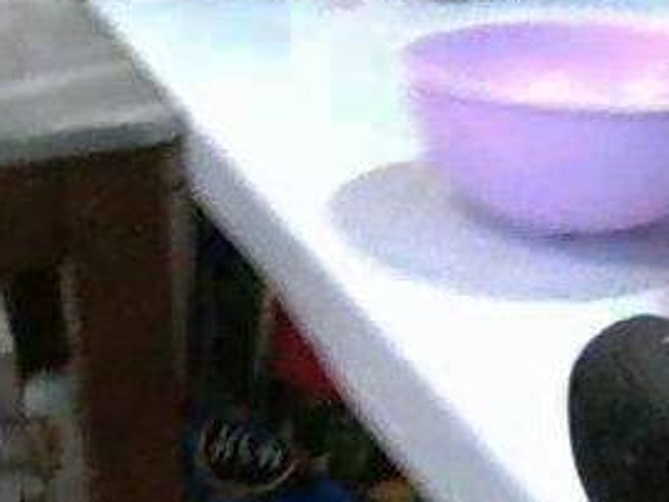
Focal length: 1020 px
Looking through the camera, point x=292, y=485 is about 98.6 centimeters away.
By my estimate, point x=650, y=438 is 8.8 centimeters from the camera.
The camera sees point x=491, y=408 at a depth of 28.8 centimeters.
The camera's distance to point x=513, y=75 is greater than its distance to point x=635, y=441 by 35.2 centimeters.
